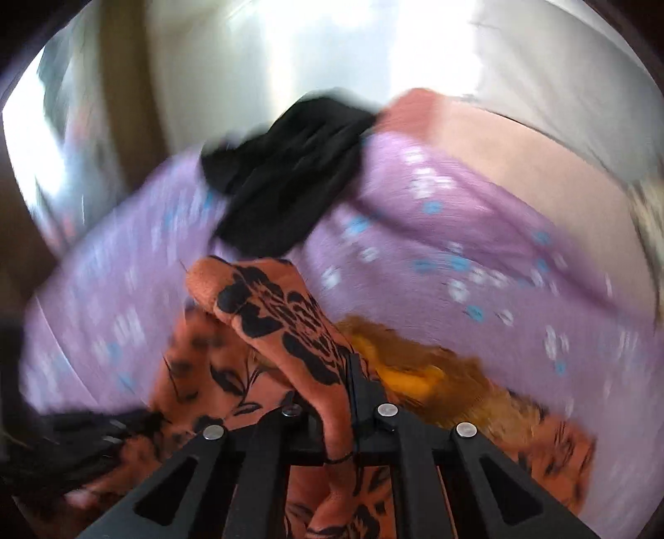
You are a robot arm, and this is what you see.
Input: Is the surface at (457, 378) farther from the camera than the surface at (180, 98), or is it the other way around?
Output: The surface at (180, 98) is the farther one.
Input: Is the surface at (412, 215) farther from the camera than the surface at (401, 437), or is it the other way around?
Output: The surface at (412, 215) is the farther one.
Input: Is the surface at (454, 277) farther from the camera than the surface at (159, 193), or is it the other way around?
Output: The surface at (159, 193) is the farther one.
Input: Along the viewing direction, how far away is the surface at (528, 185)? (Unit: centimetres)
Output: About 28.5 cm.
Input: Tell me how far it is between the surface at (457, 378) and the surface at (528, 185). (Unit: centimetres)
Output: About 32.1 cm apart.
Input: The surface at (454, 277) to the surface at (180, 98), how far? (Unit: centimetres)
Output: 107.5 cm
